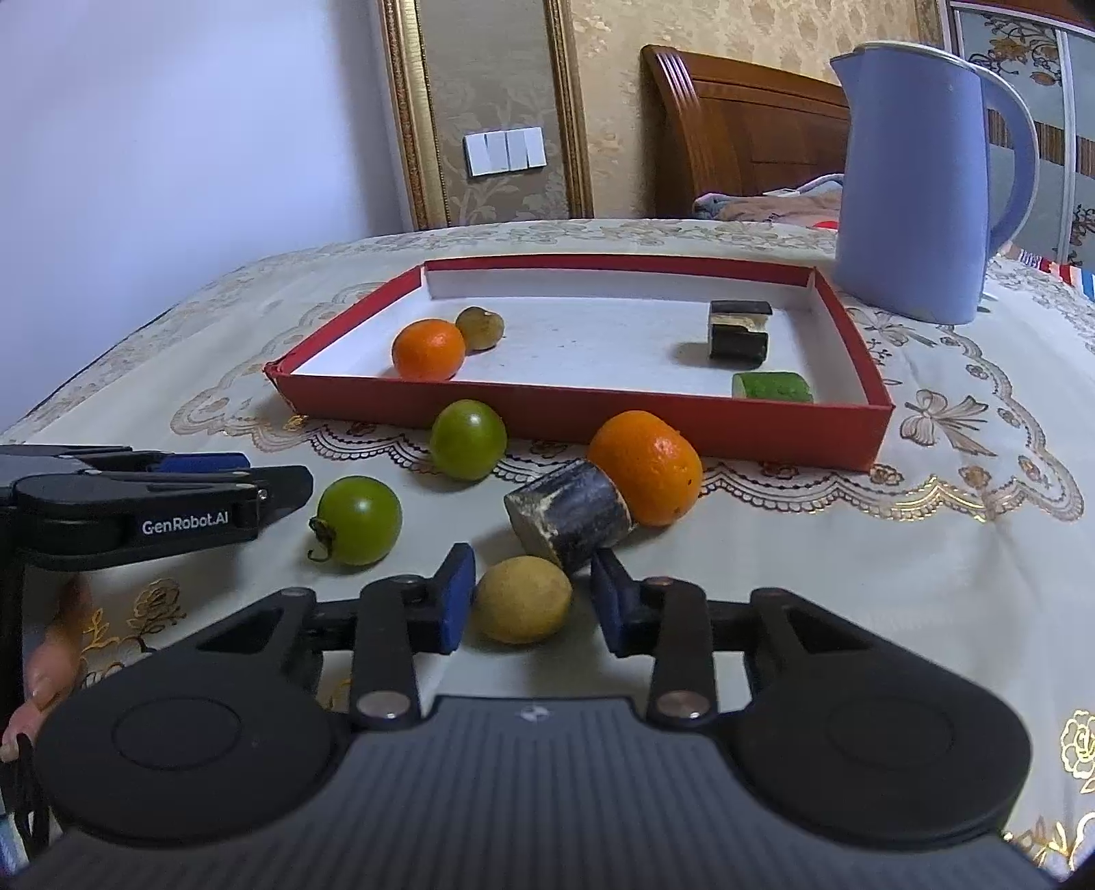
Seen from the camera, the small yellow fruit lies at a depth of 14.2 cm.
The orange sits 16.6 cm from the camera.
Depth-wise, of the red tray and the blue kettle, the nearer is the red tray.
The actual distance between the dark bark-covered stub near (571, 514) and the counter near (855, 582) is close to 10.5 cm.
Measured along its longest side, the orange is about 4.3 cm.
Looking through the camera, the dark bark-covered stub is about 15.8 cm away.
